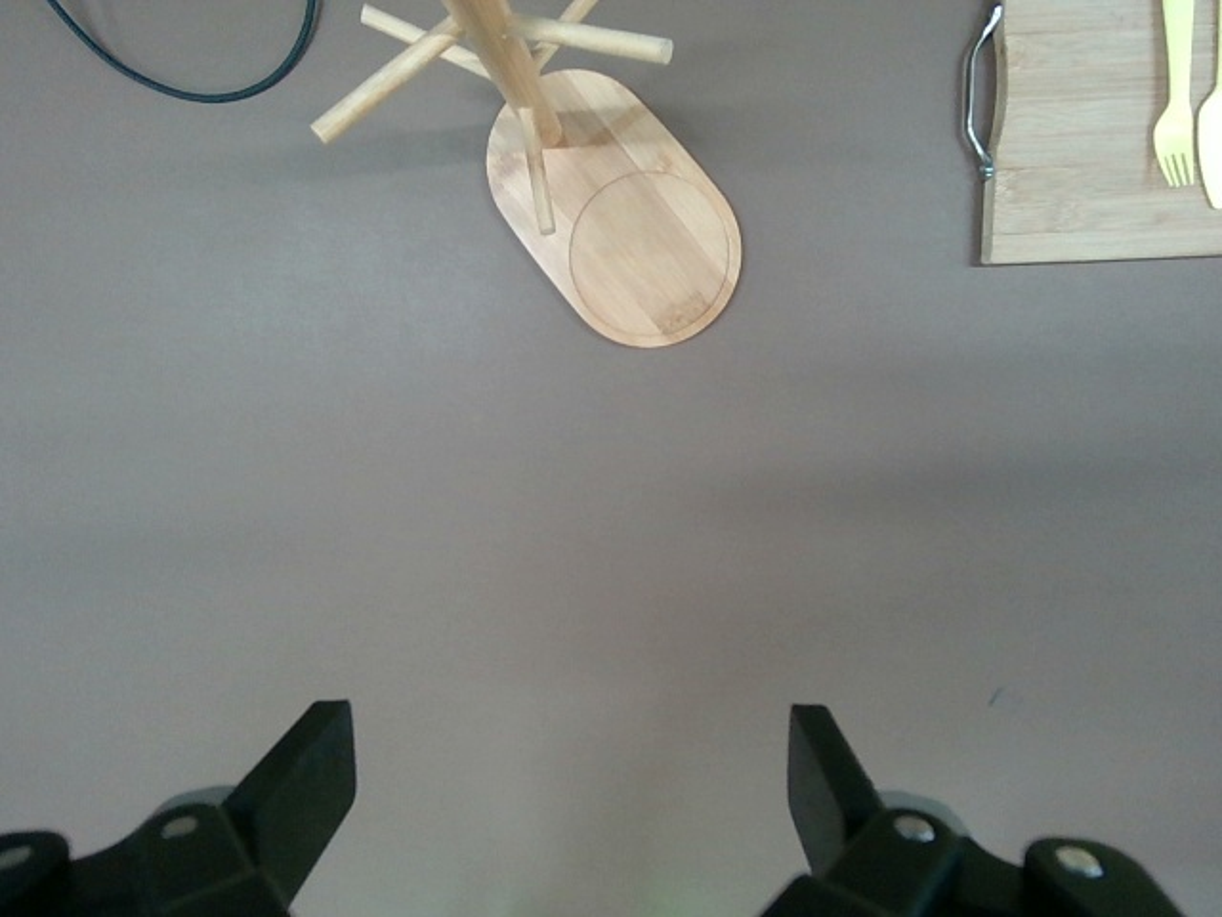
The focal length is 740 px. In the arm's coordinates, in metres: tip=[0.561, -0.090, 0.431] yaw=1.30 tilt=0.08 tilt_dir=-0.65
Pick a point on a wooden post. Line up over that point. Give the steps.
Wooden post: at (503, 52)
Spot straight below the gripper: (620, 455)
Gap right in the picture ≈ -0.044 m
Gap up in the picture ≈ 0.226 m
Picture right, in the arm's axes = (cos(yaw), sin(yaw)) = (cos(1.30), sin(1.30)) = (0.267, 0.964)
Picture up, in the arm's axes = (-sin(yaw), cos(yaw)) = (-0.964, 0.267)
Move = gap right × picture right + gap up × picture up = -0.044 × (0.267, 0.964) + 0.226 × (-0.964, 0.267) = (-0.230, 0.018) m
New position = tip + move = (0.561, -0.090) + (-0.230, 0.018) = (0.331, -0.072) m
Length of the move = √((-0.230)² + 0.018²) = 0.231 m
Already lined up (within 0.02 m)? 0.231 ≥ 0.02, so no
